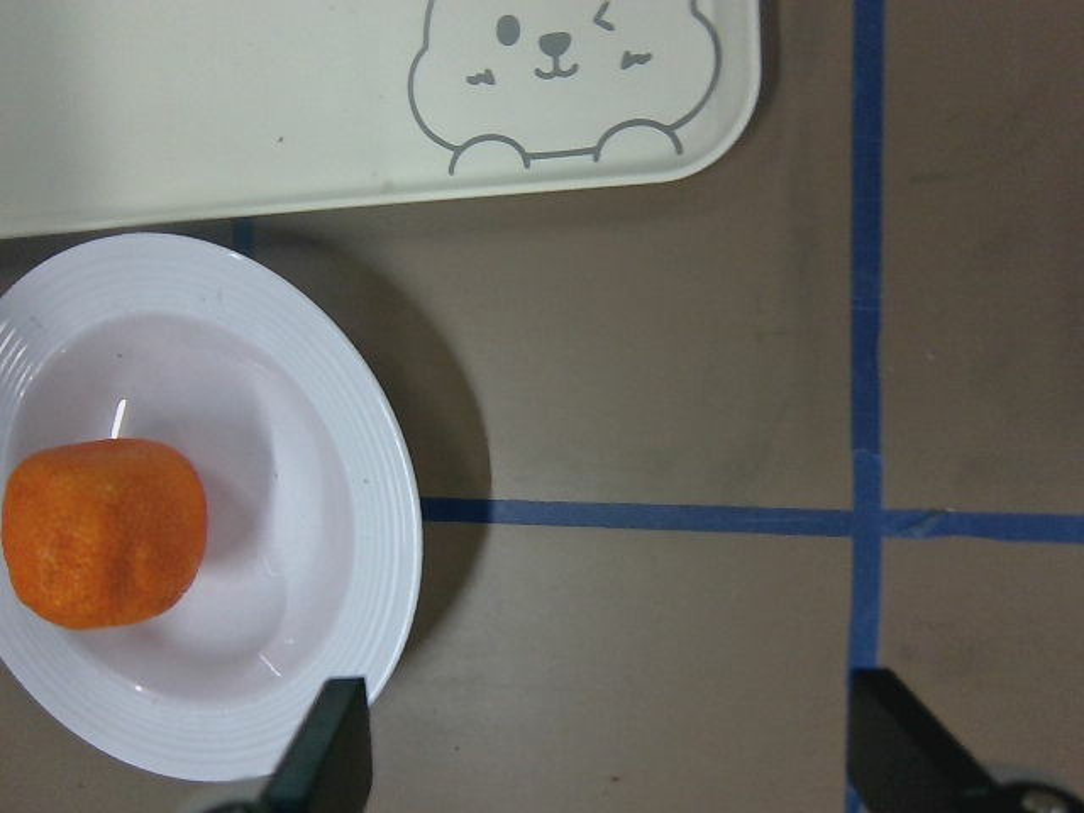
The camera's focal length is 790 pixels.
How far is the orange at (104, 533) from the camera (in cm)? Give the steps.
Actual size ≈ 7.0 cm
Opposite edges: (104, 441), (104, 625)
Size in the image = 625 − 441 = 184 px
Depth = focal length × actual size ÷ size in the image = 790 × 7.0 ÷ 184 = 30.1 cm
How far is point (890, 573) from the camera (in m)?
0.283
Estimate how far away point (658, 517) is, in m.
0.301
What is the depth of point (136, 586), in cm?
28.3
